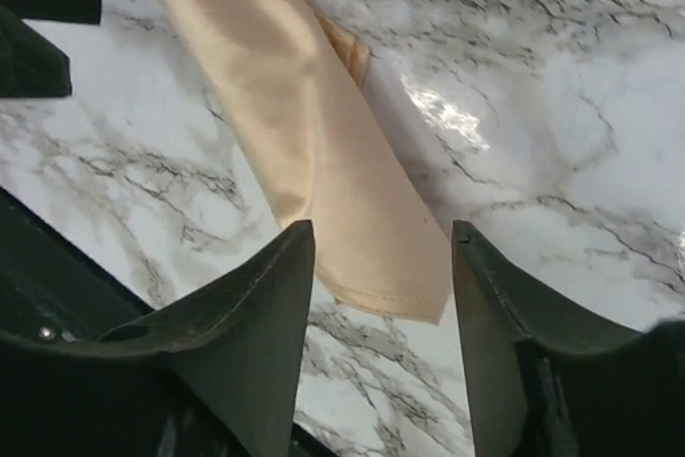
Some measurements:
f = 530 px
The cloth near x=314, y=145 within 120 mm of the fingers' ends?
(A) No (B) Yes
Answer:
(B)
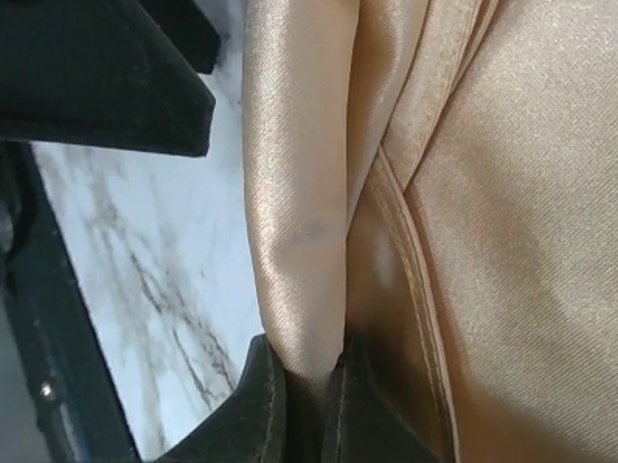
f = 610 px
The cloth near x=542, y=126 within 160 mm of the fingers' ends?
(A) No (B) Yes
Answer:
(B)
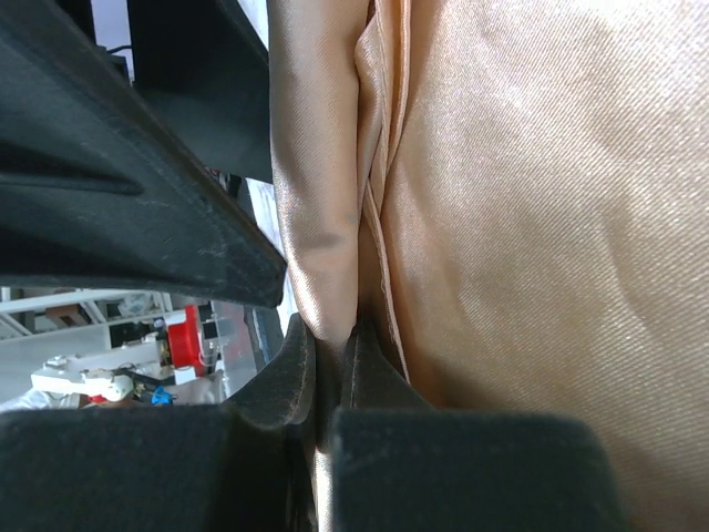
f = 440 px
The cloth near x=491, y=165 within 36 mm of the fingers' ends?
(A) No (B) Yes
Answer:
(A)
